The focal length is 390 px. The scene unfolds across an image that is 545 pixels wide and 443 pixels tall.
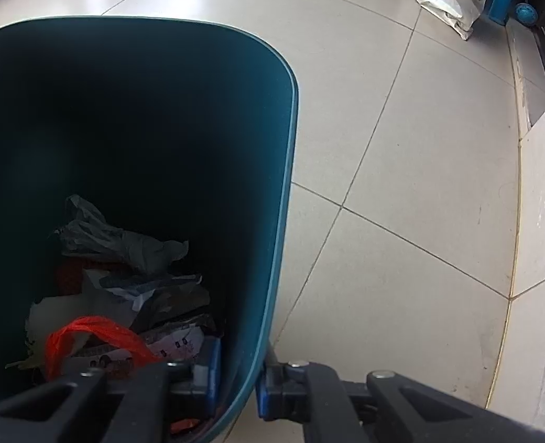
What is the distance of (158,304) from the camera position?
1.135 ft

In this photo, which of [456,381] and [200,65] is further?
[456,381]

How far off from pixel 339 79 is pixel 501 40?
68.3 centimetres

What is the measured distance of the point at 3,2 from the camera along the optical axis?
27.64 inches

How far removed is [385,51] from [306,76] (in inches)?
8.83

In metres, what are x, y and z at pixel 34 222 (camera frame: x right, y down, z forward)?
(-0.206, -0.003, 0.297)

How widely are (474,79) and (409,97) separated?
23.8 cm

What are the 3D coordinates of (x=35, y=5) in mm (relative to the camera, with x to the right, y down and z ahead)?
(-537, -527, 695)

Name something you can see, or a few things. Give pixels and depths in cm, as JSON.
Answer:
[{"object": "dark teal bin", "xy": [88, 117], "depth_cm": 26.9}]

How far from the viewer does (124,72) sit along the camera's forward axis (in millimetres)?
233

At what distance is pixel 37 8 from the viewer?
688 mm

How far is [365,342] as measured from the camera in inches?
16.67

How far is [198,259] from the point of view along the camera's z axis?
377mm

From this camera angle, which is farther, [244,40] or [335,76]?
[335,76]

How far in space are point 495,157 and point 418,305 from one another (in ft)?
1.190

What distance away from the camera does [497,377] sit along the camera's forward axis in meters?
0.415

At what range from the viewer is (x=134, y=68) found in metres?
0.230

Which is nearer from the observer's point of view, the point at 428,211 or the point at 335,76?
the point at 428,211
